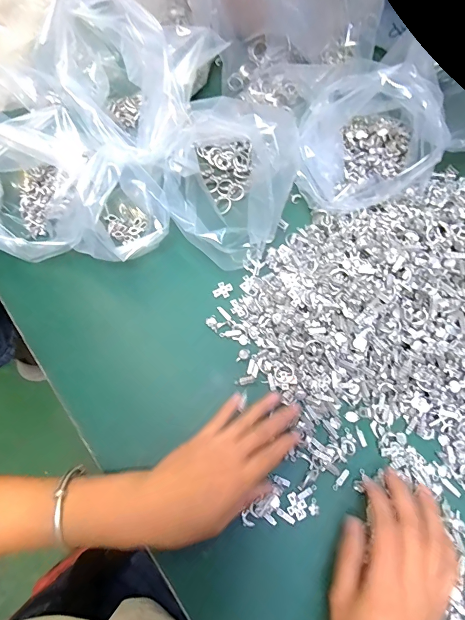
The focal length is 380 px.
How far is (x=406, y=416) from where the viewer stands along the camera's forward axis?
1.166 ft

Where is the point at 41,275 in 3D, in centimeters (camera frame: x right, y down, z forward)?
(-20.7, -3.7, 40.6)

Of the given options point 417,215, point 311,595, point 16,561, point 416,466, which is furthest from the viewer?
point 16,561

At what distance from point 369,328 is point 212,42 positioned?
1.268 feet

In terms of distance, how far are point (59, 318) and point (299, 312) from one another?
0.250m

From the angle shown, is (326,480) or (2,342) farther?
(2,342)

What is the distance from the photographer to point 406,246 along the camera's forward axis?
1.184 feet

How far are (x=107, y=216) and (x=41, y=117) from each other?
0.111 metres

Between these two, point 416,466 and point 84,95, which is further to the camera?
point 84,95

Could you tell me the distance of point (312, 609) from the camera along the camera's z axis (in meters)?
0.301

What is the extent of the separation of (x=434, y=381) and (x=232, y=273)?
22.1cm

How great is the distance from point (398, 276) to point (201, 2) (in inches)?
15.71

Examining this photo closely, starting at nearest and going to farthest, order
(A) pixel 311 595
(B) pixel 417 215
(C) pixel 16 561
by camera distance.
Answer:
(A) pixel 311 595, (B) pixel 417 215, (C) pixel 16 561

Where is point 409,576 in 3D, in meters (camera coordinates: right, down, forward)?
(0.119, 0.180, 0.253)

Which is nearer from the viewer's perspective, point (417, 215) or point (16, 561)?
point (417, 215)

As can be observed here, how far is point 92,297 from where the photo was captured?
1.327 ft

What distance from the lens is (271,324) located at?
0.384 meters

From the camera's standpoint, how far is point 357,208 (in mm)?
412

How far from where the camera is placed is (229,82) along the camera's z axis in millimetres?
506

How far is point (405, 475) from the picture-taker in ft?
1.093

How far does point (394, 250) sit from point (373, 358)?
10.5 centimetres

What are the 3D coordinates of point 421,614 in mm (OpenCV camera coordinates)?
(124, 200, 246)

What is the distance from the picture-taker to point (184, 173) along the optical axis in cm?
39.4
